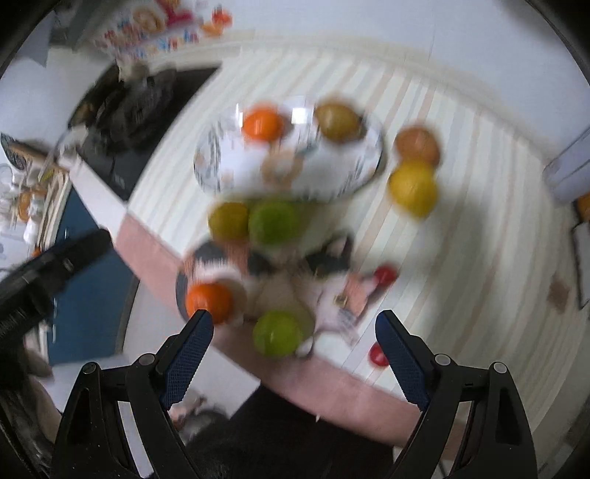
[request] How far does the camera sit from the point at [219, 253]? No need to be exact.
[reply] 312 mm
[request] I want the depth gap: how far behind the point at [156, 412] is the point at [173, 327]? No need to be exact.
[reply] 1172 mm
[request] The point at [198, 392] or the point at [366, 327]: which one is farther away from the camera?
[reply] the point at [198, 392]
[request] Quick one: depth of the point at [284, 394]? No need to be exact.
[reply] 262 mm
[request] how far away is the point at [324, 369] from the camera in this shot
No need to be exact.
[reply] 254 mm
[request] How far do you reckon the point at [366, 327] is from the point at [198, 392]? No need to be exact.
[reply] 1331 mm
